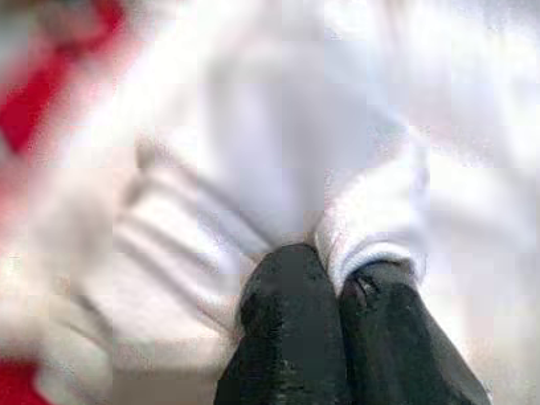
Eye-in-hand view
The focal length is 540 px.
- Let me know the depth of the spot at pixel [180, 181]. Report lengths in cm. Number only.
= 10.4
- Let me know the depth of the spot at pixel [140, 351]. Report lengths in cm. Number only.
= 9.5
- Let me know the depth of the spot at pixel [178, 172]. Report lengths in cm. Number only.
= 10.6
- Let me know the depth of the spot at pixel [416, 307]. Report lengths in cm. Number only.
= 7.1
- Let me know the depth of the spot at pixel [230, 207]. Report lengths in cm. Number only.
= 10.0
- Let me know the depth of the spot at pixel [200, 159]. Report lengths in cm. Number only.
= 10.5
